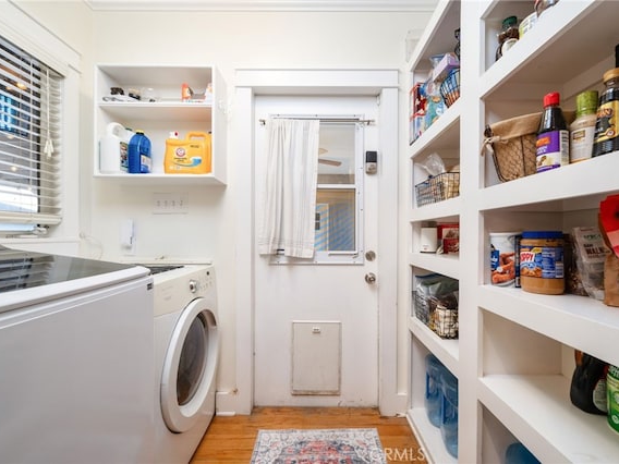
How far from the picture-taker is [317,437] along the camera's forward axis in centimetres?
140

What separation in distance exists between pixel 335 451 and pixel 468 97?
1724 mm

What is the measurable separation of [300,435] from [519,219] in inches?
59.5

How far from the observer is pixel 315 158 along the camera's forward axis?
1623mm

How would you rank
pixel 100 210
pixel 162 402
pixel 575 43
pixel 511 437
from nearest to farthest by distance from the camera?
pixel 575 43 → pixel 511 437 → pixel 162 402 → pixel 100 210

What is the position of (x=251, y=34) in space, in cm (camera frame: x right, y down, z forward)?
(-36, -123, 161)

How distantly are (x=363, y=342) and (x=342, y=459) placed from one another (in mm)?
585

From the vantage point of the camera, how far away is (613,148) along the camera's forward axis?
1.72ft

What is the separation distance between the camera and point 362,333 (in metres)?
1.64

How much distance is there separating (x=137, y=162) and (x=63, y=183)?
17.4 inches

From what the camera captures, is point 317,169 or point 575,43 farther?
point 317,169

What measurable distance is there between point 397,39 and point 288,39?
0.68 metres

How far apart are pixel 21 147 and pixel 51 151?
11cm

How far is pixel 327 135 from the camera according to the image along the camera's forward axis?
167 centimetres

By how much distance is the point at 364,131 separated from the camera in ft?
5.42

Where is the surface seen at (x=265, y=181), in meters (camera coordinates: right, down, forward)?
(-0.28, -0.32, 1.65)

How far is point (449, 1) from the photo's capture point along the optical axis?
106cm

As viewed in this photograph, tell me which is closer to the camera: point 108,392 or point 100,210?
point 108,392

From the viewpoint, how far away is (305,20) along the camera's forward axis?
62.8 inches

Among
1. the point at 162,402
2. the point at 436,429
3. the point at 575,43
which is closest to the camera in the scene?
the point at 575,43

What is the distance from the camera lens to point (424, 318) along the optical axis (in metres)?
1.37

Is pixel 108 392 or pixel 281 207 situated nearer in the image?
pixel 108 392

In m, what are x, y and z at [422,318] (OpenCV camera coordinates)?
(0.63, 0.48, 1.40)
